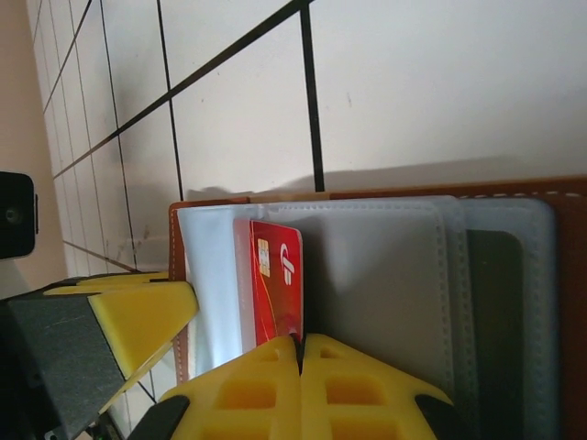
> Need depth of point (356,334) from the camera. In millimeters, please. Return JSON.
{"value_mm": 90}
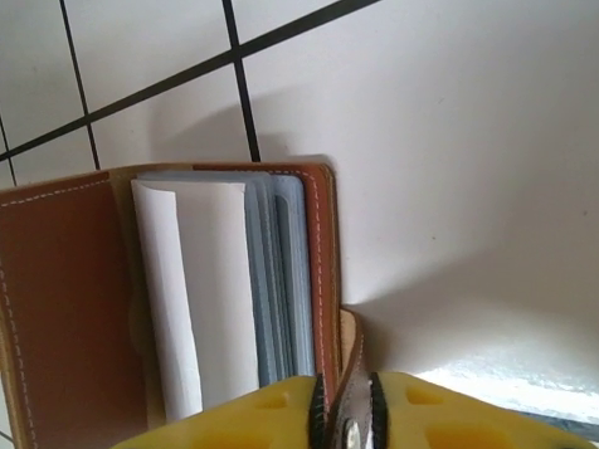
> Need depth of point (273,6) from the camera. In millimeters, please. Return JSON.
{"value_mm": 133}
